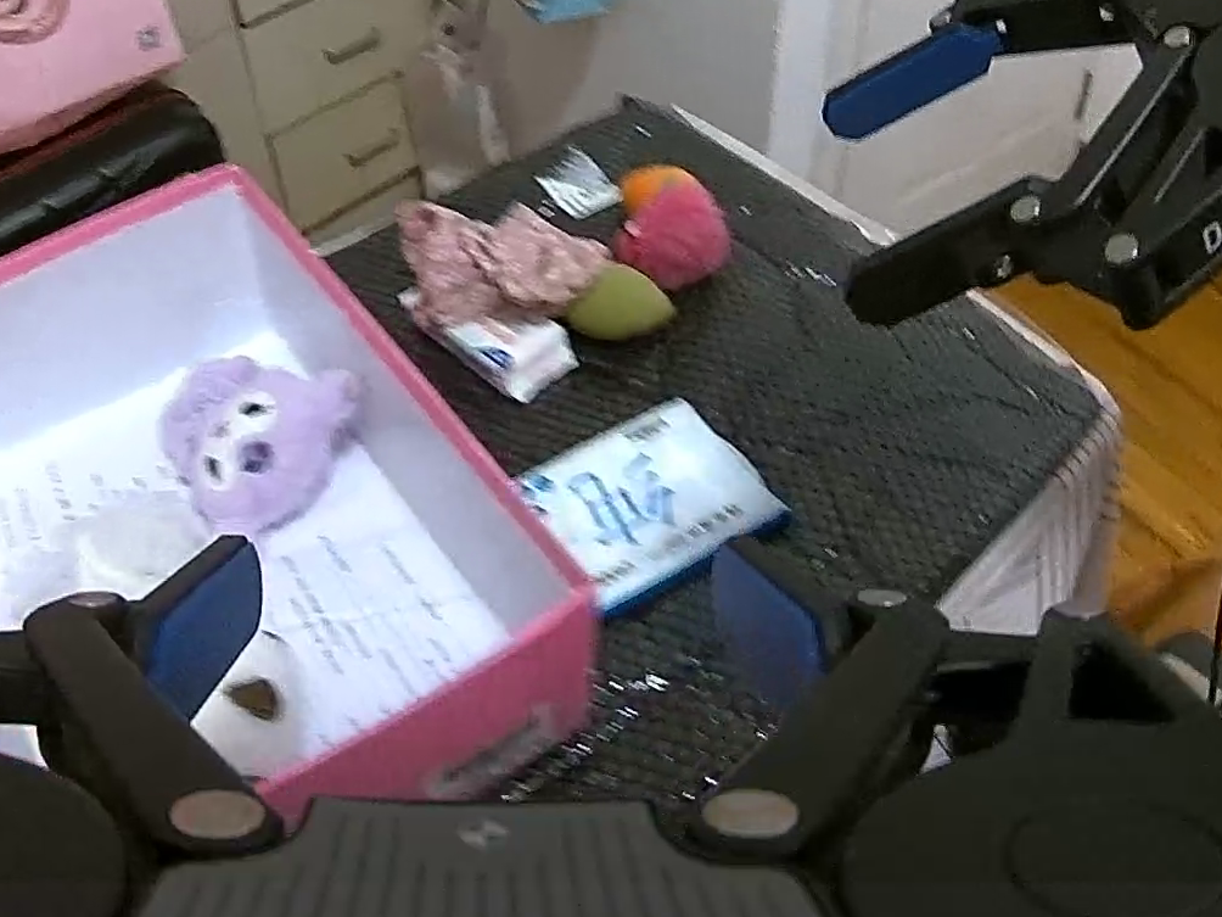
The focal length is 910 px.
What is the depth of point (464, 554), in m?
0.355
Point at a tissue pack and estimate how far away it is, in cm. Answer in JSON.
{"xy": [516, 356], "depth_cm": 44.9}
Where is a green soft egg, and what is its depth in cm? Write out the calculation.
Position in the image: (620, 301)
Edges: (597, 340), (649, 279)
Apparent size = √((649 - 597)² + (340 - 279)²) = 80 px
True size ≈ 4.2 cm
Depth = focal length · true size / apparent size = 910 · 4.2 / 80 = 47.8 cm
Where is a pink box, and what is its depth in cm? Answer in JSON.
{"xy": [455, 733], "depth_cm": 25.0}
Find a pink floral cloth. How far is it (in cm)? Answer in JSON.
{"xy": [492, 252], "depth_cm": 45.0}
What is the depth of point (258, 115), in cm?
128.8
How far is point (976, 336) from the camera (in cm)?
45.5
